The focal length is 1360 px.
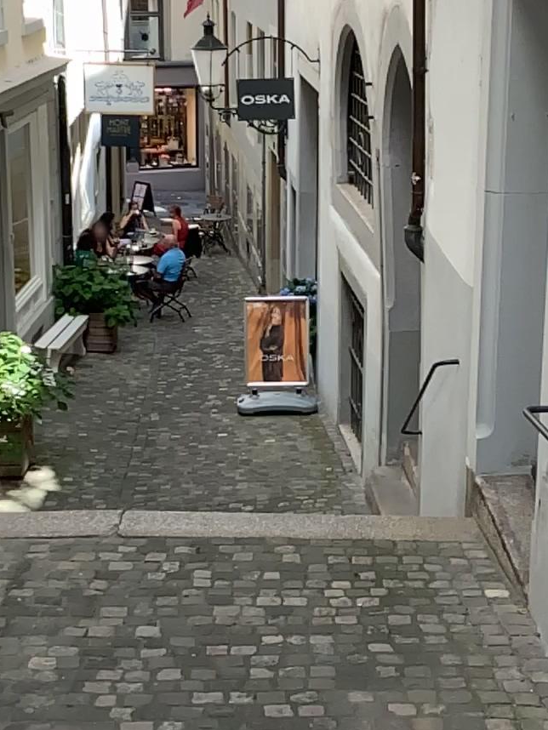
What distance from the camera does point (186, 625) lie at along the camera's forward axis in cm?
498

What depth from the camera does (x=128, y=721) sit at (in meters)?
4.19

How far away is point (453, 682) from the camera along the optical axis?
14.6 ft

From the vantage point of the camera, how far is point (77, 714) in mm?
4242
